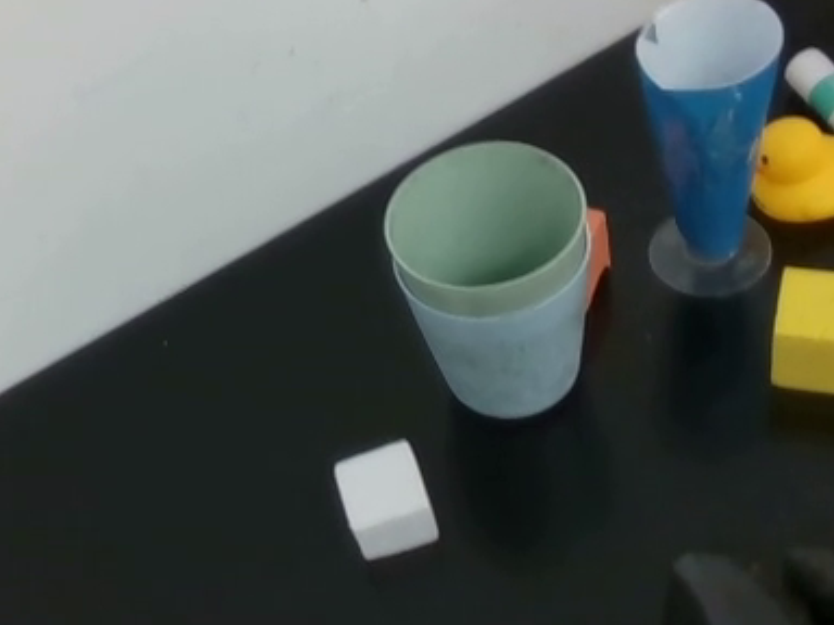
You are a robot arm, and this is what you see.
Prompt: Which side of centre would the blue cup at (706, 50) appear on in a copy of this photo wrongly mirrored left-to-right once, left or right?
Response: Left.

Prompt: If the blue cup at (706, 50) rolls and bumps the green cup at (485, 231), does the green cup at (485, 231) get pushed right or left as the camera sees it?
Response: Left.

